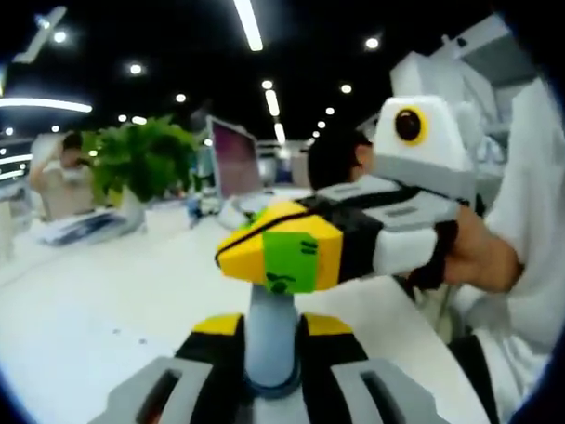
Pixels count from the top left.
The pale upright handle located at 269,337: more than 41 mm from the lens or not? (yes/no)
yes
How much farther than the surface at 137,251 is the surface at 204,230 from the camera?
125 mm
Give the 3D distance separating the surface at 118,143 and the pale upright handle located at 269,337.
438 mm
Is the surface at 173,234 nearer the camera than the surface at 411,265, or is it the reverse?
the surface at 411,265
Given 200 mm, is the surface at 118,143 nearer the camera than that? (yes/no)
no
